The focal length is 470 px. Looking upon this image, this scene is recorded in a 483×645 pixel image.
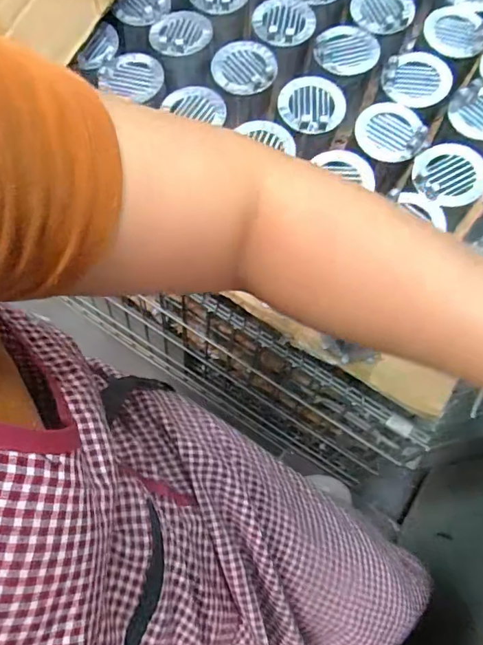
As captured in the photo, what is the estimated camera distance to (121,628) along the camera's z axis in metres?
0.285

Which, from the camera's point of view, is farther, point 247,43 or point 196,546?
point 247,43

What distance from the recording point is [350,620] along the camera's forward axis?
1.411 ft

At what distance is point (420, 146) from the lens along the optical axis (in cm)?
62.9

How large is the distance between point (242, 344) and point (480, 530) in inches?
17.81

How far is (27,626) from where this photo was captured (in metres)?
0.166

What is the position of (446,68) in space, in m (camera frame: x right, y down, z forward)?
(0.260, -0.319, 0.682)

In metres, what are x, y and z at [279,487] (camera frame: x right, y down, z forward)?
(0.035, 0.159, 0.434)

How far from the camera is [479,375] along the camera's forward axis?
0.239 metres

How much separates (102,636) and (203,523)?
0.112 metres

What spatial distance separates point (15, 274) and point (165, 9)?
2.242 feet

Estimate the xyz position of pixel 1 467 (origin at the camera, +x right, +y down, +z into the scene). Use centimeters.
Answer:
(-9.0, 5.5, 16.1)

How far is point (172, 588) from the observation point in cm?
31.2

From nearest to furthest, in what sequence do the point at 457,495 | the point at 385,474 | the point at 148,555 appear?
the point at 148,555
the point at 457,495
the point at 385,474

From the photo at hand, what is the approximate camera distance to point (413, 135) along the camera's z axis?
633 mm

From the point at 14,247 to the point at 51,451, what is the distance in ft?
0.267

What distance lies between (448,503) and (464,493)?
30 millimetres

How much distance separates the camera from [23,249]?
0.549 feet

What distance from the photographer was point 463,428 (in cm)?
74.6

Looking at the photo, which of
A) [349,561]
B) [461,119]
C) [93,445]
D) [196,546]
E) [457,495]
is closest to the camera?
[93,445]

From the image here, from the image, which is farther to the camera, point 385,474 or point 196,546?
point 385,474

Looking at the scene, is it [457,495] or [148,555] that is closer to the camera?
[148,555]

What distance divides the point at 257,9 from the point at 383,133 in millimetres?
259
